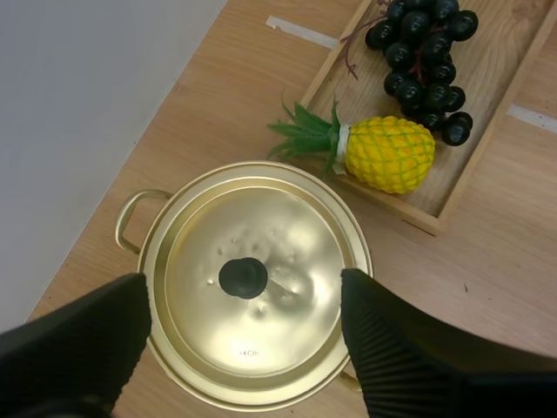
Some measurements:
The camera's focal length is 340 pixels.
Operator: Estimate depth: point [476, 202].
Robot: 28.9 cm
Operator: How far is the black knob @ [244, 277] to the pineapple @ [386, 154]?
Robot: 13.3 cm
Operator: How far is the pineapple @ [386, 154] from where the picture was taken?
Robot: 24.5 cm
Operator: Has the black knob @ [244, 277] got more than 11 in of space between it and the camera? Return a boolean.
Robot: False
